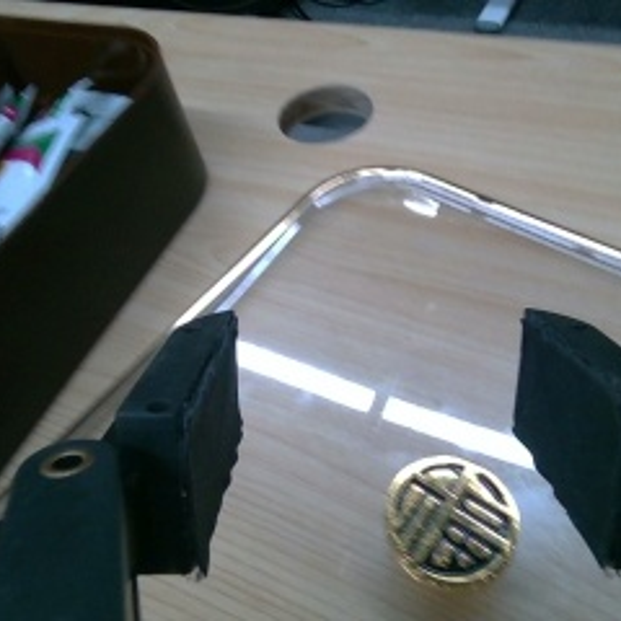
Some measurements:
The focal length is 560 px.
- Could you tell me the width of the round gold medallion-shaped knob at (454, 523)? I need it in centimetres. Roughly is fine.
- 4 cm
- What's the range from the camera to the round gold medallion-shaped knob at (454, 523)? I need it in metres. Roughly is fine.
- 0.15 m
